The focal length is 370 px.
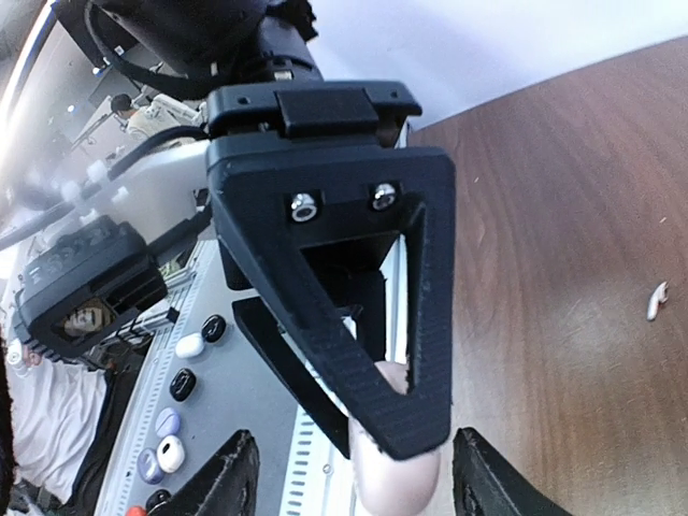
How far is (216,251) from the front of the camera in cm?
77.8

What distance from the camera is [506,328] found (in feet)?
1.014

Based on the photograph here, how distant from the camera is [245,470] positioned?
82mm

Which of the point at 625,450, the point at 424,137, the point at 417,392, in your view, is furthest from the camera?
the point at 424,137

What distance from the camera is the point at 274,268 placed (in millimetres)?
78

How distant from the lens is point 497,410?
266mm

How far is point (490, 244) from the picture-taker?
0.380 meters

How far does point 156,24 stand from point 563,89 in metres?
0.578

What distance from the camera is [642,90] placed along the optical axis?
0.369 m

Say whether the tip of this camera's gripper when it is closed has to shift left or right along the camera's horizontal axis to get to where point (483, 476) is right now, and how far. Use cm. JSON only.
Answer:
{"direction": "right", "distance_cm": 2.9}

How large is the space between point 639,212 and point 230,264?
1.231 ft

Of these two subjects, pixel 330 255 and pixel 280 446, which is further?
pixel 280 446

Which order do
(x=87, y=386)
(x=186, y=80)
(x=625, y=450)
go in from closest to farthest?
(x=186, y=80), (x=625, y=450), (x=87, y=386)

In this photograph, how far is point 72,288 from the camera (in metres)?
0.086

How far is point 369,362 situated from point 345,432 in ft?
0.194

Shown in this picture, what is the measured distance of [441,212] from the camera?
95mm

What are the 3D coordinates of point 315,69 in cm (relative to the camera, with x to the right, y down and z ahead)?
(-1.5, -8.3, 14.9)

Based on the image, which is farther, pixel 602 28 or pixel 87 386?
pixel 87 386

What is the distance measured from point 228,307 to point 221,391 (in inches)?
6.47

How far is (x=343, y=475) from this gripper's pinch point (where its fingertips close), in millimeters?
255

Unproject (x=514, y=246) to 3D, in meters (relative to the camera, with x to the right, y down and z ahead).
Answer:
(0.174, -0.010, 0.359)

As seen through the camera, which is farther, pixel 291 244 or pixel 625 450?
pixel 625 450

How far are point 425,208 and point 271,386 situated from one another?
15.32 inches

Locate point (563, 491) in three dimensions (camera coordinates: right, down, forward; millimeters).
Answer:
(155, 170, 193)

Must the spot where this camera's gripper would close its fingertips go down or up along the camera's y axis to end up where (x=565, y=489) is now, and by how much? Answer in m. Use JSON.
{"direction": "down", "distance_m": 0.114}

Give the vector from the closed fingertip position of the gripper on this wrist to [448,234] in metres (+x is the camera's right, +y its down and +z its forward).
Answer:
(0.025, -0.060, 0.002)

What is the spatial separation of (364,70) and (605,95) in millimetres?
418
